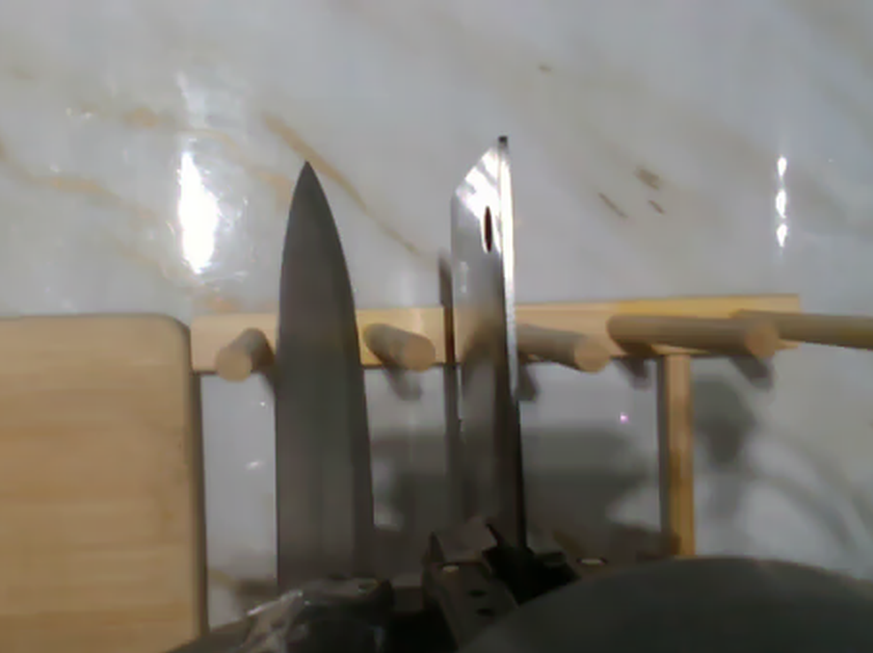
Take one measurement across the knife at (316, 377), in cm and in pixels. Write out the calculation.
Physical size ≈ 2.8 cm
Endpoints: (273, 378), (362, 376)
Size in pixels = √((362 − 273)² + (378 − 376)²) = 89 px
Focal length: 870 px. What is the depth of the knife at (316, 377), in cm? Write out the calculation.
Depth = focal length × physical size / size in pixels = 870 × 2.8 / 89 = 27.4 cm
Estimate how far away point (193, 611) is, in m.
0.273
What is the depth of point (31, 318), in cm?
27.8
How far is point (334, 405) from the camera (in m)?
0.257
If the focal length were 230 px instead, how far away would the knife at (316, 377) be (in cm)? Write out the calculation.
Depth = focal length × physical size / size in pixels = 230 × 2.8 / 89 = 7.2 cm
